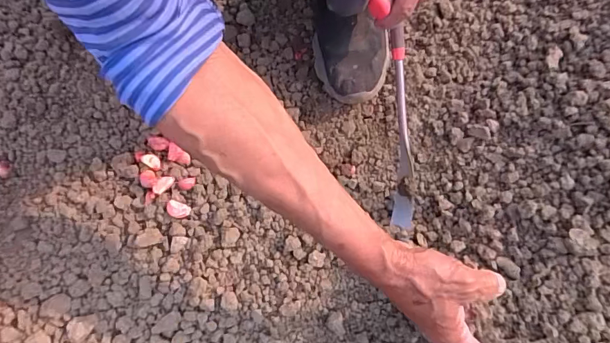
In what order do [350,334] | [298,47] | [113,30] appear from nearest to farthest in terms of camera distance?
[113,30]
[350,334]
[298,47]

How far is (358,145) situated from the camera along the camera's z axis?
0.587m

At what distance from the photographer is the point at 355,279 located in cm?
54.0

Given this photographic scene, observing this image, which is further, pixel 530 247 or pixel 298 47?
pixel 298 47

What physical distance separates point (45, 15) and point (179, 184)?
33.7 cm

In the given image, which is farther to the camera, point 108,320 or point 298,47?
point 298,47

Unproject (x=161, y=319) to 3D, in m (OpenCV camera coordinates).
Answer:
(-0.183, 0.189, 0.542)

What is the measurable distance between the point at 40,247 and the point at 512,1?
759 mm

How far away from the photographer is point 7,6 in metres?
0.629

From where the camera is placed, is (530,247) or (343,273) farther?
(343,273)

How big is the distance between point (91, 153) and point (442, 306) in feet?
1.649

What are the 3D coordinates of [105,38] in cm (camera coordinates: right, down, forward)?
(-12.9, -8.7, 27.0)

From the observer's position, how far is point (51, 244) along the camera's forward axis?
56.5cm

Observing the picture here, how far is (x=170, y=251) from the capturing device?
1.835 feet

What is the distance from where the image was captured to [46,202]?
578 millimetres

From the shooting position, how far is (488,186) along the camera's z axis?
518 mm

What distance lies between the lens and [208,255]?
1.812 ft

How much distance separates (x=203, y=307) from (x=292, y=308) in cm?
11.6

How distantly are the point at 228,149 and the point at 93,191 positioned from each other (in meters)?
0.360

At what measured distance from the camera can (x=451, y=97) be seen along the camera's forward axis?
0.580 metres

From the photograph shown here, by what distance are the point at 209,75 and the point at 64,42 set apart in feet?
1.440

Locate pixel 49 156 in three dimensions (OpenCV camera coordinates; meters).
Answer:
(-0.354, -0.022, 0.586)

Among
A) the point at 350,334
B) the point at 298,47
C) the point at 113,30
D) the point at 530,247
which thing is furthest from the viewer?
the point at 298,47
